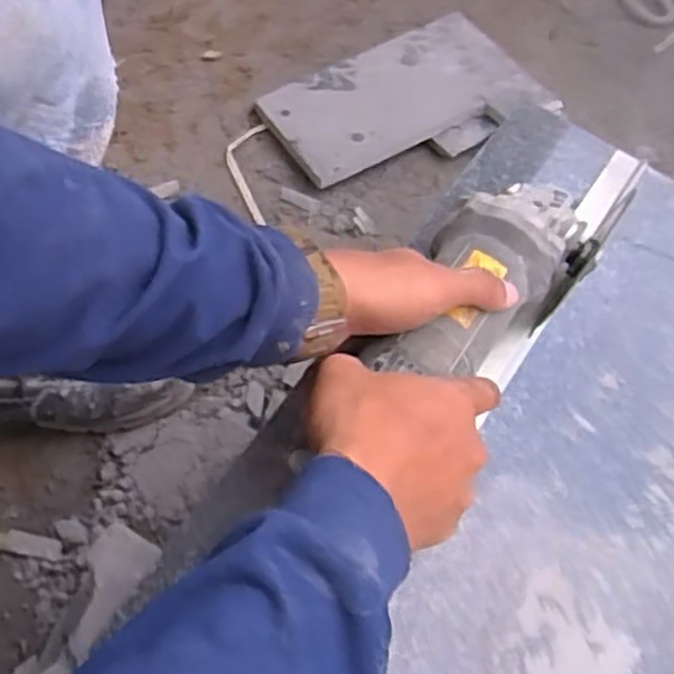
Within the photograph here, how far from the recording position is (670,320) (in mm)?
554

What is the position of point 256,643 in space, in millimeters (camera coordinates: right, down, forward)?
(-26, 95, 252)

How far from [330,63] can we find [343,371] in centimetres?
61.8

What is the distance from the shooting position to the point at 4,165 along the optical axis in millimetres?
253

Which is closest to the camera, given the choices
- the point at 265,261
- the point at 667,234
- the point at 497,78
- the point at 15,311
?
the point at 15,311

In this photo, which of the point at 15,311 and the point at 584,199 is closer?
the point at 15,311

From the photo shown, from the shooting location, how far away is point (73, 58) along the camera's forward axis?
0.300 meters

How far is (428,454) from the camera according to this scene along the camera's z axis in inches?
13.89

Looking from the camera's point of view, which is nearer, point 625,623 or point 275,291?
point 275,291

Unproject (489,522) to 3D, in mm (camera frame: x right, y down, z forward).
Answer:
(87, 107, 484)

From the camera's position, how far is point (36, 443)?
26.51 inches

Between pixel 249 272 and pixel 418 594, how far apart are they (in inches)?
9.00

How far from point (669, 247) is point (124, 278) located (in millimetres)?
432

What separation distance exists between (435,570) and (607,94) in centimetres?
69.2

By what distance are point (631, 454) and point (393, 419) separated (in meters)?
0.223

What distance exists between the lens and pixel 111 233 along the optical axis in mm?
291

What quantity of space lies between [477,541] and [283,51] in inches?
25.74

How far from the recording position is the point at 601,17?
0.986m

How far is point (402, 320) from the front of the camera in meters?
0.410

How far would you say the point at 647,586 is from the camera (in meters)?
0.483

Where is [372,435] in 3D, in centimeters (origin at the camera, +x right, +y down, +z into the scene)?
(1.4, 4.1, 33.8)

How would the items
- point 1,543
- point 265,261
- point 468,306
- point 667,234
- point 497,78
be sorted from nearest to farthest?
1. point 265,261
2. point 468,306
3. point 667,234
4. point 1,543
5. point 497,78

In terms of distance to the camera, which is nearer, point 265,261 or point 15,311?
point 15,311
